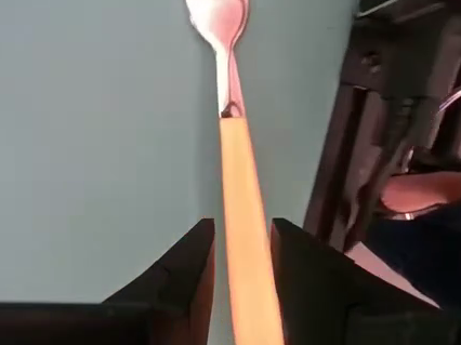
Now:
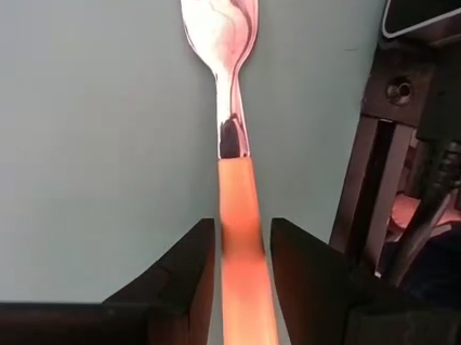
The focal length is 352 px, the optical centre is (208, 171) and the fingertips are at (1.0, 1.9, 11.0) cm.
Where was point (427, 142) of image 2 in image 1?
[388, 100]
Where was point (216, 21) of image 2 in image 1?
[214, 3]
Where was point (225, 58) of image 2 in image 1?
[222, 35]
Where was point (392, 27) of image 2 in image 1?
[362, 8]
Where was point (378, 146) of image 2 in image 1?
[353, 109]
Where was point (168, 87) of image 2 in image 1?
[175, 65]
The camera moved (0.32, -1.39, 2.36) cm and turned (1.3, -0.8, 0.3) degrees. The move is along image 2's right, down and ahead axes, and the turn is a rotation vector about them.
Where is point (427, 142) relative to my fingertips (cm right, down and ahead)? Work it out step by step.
Same point in image 1: (388, 100)
Lens distortion: small
With the camera's turn undone = (388, 100) rotated by (-1.3, 0.8, -0.3) degrees = (393, 107)
Parallax in y = 107 − 142 = -35 px
Pixels from centre = 107 − 171 = -64 px
Depth = (focal length × move down − pixels from centre × move ahead) / parallax = (352 × (-1.39) − (-64) × 2.36) / (-35) = (-489.28 − (-151.04)) / (-35) = -338.24 / (-35) = 9.7 cm
Right of the camera = (x − centre x) × depth / focal length = (427 − 208) × 9.7 / 352 = 6.0 cm
Down from the camera = (y − centre y) × depth / focal length = (142 − 171) × 9.7 / 352 = -0.8 cm
Offset = (right, down, depth) − fingertips = (6.0, -0.8, 9.7) − (1.0, 1.9, 11.0) = (5.0, -2.7, -1.3) cm
Would the fingertips close on that exact spot? no
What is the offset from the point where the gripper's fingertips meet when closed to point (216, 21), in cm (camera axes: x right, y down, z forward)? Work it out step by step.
Same point in image 1: (214, 3)
Lens distortion: small
With the camera's turn undone = (214, 3) rotated by (-1.3, 0.8, -0.3) degrees = (218, 13)
Parallax in y = 13 − 21 = -8 px, too small to triangulate
Estimated depth ≈ 10.5 cm
Right of the camera = (x − centre x) × depth / focal length = (216 − 208) × 10.5 / 352 = 0.2 cm
Down from the camera = (y − centre y) × depth / focal length = (21 − 171) × 10.5 / 352 = -4.5 cm
Offset = (right, down, depth) − fingertips = (0.2, -4.5, 10.5) − (1.0, 1.9, 11.0) = (-0.8, -6.4, -0.5) cm
Would the fingertips close on that exact spot? no
